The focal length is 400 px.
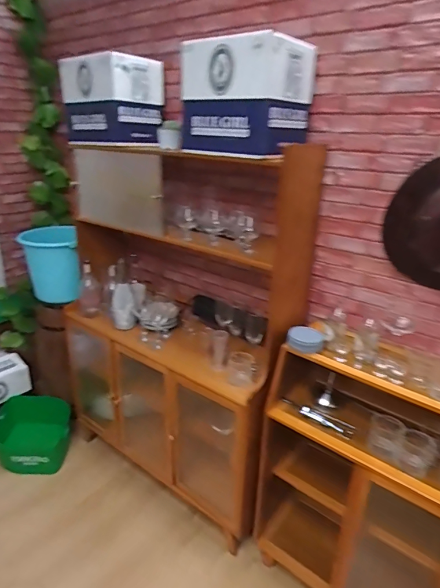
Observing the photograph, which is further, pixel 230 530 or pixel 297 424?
pixel 230 530

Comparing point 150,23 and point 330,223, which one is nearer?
point 330,223

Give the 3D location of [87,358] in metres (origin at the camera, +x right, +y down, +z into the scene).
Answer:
(-0.628, 0.305, 1.889)

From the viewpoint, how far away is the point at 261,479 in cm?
128.1

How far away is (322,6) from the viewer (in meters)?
1.053

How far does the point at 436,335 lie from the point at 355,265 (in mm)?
294

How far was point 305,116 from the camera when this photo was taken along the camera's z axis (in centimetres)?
114.2

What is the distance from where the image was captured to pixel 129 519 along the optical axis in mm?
1571

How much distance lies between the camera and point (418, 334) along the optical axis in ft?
3.558

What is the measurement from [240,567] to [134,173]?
1417 millimetres

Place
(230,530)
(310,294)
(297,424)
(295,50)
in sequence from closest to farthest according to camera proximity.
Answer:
(295,50), (297,424), (310,294), (230,530)

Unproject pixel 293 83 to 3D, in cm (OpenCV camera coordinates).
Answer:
(19.7, -56.5, 107.3)

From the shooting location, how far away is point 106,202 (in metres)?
1.553

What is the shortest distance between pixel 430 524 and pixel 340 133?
1.042 meters

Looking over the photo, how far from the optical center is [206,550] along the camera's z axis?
1429mm

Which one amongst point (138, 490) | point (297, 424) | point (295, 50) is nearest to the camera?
point (295, 50)

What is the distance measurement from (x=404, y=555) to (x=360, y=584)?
19.8 cm

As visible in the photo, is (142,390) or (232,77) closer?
(232,77)

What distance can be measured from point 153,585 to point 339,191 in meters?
1.397

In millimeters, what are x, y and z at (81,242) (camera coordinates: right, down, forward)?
(-578, -214, 1671)

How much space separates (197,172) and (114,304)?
1.950 feet

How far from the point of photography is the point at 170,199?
140.4 cm

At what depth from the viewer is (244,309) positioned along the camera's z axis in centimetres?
140.7
